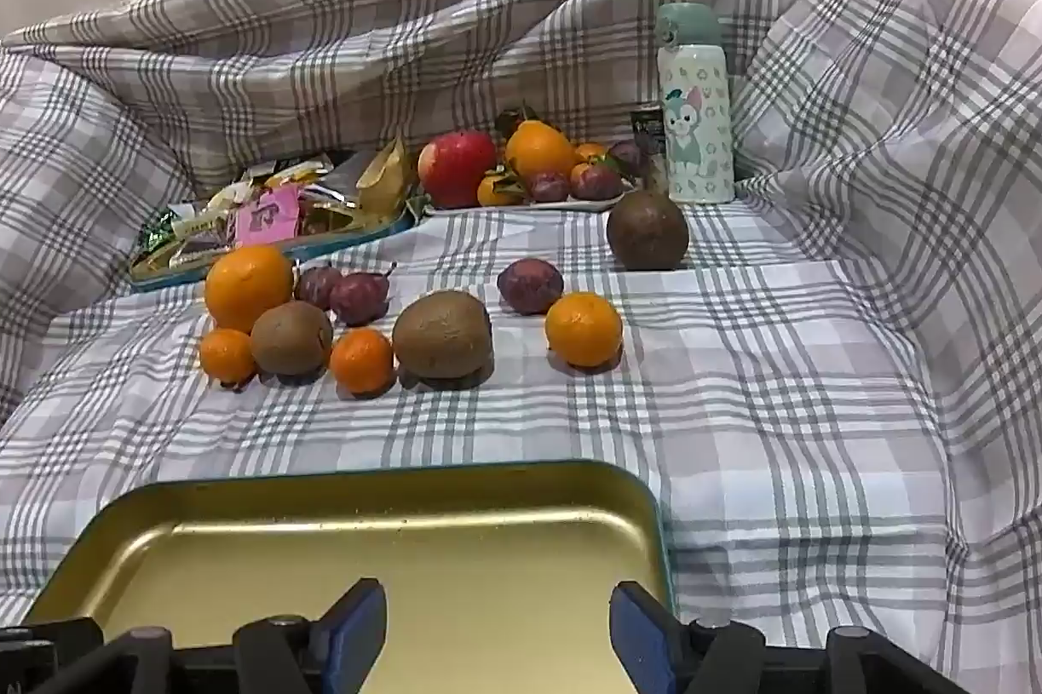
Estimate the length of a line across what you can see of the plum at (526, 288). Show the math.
Actual span: about 4.0 cm
Edges: (509, 306), (551, 264)
Span in pixels = sqrt((551 - 509)^2 + (306 - 264)^2) = 59 px
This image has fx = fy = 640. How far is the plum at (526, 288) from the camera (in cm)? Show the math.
Distance from the camera = focal length * actual span / span in pixels = 640 * 4.0 / 59 = 43.4 cm
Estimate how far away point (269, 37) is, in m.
0.581
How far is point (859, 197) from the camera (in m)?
0.360
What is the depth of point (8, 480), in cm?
37.4
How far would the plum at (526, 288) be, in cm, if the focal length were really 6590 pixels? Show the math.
Distance from the camera = focal length * actual span / span in pixels = 6590 * 4.0 / 59 = 446.8 cm
